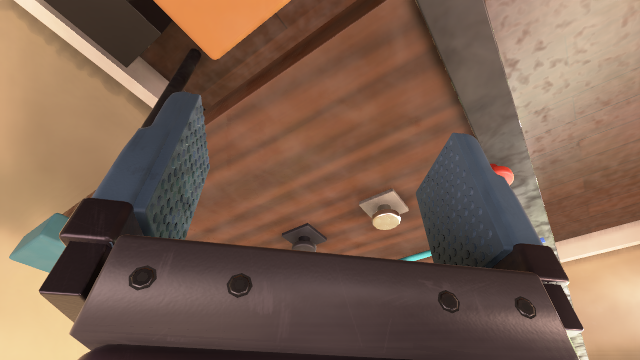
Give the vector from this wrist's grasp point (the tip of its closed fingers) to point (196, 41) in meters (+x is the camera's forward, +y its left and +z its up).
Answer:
(0.136, 0.106, 0.105)

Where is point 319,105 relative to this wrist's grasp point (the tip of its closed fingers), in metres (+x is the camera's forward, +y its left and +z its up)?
(0.240, 0.002, 0.076)

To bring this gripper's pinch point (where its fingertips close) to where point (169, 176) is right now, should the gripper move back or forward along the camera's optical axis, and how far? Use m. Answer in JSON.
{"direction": "back", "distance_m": 0.042}

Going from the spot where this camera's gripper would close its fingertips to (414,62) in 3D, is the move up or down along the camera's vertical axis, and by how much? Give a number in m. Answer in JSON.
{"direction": "up", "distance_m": 0.111}

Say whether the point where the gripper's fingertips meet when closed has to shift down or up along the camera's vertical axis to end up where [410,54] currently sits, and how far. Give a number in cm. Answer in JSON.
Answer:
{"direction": "up", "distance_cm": 11.7}

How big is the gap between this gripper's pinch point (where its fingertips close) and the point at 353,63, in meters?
0.232

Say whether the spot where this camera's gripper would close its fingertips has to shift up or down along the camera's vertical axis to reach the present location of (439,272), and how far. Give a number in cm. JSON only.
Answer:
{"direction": "down", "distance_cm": 3.3}

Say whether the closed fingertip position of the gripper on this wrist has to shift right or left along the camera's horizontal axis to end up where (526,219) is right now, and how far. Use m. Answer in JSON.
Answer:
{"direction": "right", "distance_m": 0.061}

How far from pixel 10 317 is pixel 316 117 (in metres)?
0.804

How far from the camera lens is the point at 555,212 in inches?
70.45

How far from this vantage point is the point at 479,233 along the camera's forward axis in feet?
0.326

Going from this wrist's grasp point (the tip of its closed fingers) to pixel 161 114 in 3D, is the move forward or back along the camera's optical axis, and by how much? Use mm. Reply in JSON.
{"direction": "back", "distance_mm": 31}

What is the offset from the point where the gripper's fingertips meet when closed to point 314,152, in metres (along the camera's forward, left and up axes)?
(0.295, 0.009, 0.025)

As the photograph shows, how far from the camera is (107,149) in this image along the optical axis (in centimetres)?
99.5

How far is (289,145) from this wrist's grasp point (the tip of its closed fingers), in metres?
0.291

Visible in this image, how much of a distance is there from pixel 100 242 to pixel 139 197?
14 mm

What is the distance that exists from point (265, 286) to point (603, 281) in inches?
97.73

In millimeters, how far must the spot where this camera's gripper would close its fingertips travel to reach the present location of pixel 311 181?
338

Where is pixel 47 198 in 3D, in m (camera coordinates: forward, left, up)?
(0.809, 0.702, -0.048)

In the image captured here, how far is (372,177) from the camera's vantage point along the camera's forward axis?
1.512ft
